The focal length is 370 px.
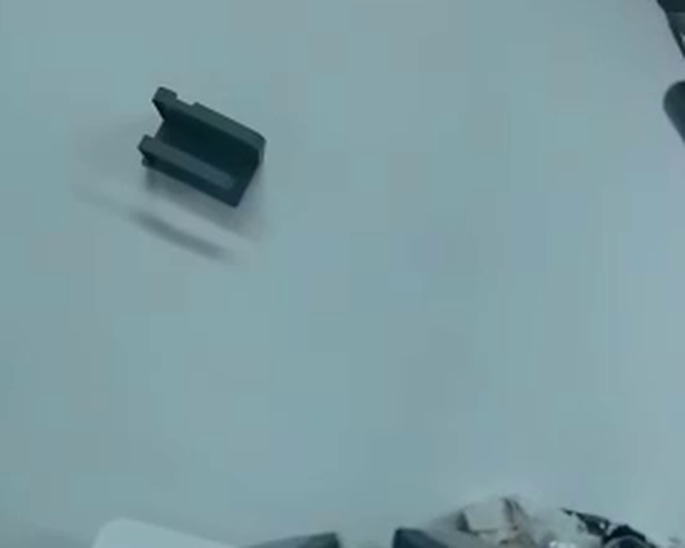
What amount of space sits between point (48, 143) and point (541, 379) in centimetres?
107.2

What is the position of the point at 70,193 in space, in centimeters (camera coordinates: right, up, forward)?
(-44.5, 15.0, 55.8)

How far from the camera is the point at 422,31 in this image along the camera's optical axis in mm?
685

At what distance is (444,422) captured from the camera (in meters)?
0.71

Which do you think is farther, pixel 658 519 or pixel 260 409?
pixel 658 519

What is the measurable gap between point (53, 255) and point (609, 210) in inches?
45.14

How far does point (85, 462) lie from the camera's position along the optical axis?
0.55 meters

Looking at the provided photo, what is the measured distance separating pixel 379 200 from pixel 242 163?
240mm

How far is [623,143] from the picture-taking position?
81.3 cm

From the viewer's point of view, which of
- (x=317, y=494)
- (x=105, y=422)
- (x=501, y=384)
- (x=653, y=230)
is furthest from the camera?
(x=653, y=230)

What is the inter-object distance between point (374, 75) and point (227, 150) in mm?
300

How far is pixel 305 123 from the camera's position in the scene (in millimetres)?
641

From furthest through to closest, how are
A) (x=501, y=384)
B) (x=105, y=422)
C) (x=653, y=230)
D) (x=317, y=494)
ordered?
(x=653, y=230) → (x=501, y=384) → (x=317, y=494) → (x=105, y=422)

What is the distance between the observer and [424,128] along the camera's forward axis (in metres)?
0.69

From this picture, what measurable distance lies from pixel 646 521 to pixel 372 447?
1179 mm

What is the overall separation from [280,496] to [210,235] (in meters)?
0.50

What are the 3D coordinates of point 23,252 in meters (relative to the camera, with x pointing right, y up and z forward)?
(-0.534, 0.058, 0.537)

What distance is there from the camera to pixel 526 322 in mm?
745

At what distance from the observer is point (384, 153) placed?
2.202 ft

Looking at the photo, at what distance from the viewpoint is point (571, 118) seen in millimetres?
769

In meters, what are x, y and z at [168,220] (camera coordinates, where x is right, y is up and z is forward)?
(-0.284, 0.094, 0.596)

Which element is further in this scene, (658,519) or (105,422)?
(658,519)

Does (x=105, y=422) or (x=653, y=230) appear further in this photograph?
(x=653, y=230)
